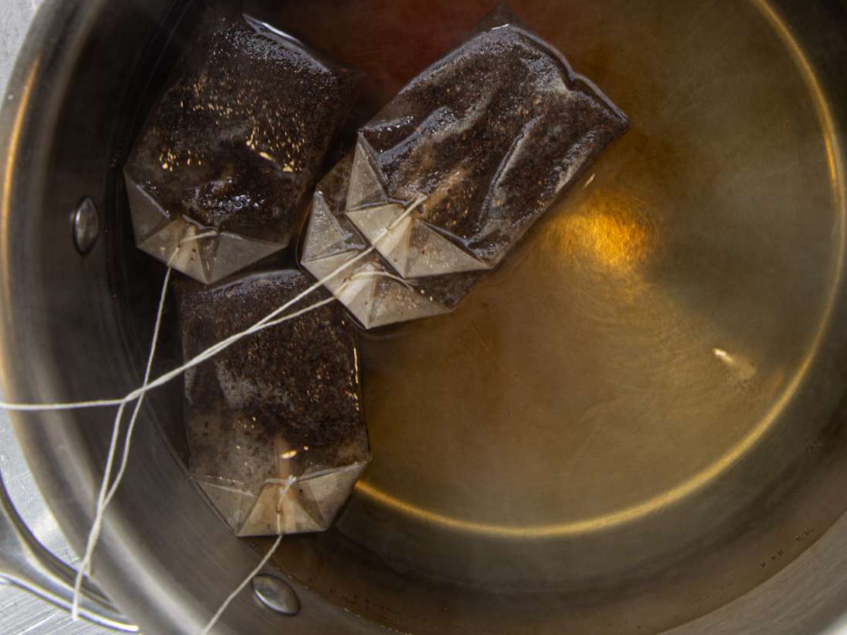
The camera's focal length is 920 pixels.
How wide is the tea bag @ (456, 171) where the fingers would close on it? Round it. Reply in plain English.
roughly 4 cm
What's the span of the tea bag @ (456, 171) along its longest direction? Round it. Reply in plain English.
It's 7 cm long.
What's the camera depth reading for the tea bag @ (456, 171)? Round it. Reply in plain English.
I'd estimate 19 cm.
